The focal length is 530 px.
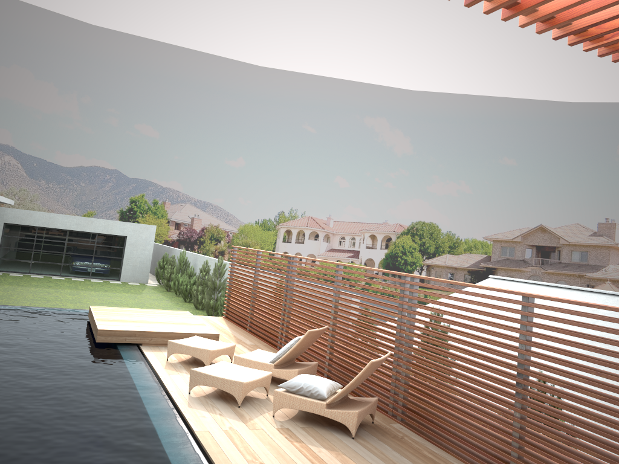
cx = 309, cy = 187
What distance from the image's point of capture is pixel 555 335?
1185 cm

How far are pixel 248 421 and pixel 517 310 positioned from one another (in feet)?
9.93

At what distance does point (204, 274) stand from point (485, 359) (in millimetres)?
14261

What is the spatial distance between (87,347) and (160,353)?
110 centimetres

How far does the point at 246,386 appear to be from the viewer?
6232mm

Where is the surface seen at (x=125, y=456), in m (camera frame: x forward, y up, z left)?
(4.52, -2.28, 1.56)

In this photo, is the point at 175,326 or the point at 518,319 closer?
the point at 518,319

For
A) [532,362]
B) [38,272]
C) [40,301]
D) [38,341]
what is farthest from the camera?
[38,272]

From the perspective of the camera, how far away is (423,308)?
6.18m

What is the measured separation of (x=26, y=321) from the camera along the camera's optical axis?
9.75 metres

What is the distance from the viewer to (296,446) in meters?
5.19

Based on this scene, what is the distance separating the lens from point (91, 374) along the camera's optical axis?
6.82 m

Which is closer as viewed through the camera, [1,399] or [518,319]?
[518,319]

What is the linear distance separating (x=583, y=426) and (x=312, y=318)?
16.3 feet

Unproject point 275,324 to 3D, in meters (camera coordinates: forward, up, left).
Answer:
(9.97, -2.56, 0.63)

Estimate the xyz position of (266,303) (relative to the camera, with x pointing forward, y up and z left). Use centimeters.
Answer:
(1068, -233, 85)

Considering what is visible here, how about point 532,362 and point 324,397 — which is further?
point 324,397

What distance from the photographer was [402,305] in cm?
662

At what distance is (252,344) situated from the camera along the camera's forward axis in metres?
9.99

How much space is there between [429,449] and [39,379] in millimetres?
4553

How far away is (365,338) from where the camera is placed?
719 cm

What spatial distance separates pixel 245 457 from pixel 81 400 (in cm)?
217

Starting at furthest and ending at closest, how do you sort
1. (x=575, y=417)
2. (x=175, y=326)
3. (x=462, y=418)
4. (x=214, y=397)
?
(x=175, y=326) → (x=214, y=397) → (x=462, y=418) → (x=575, y=417)
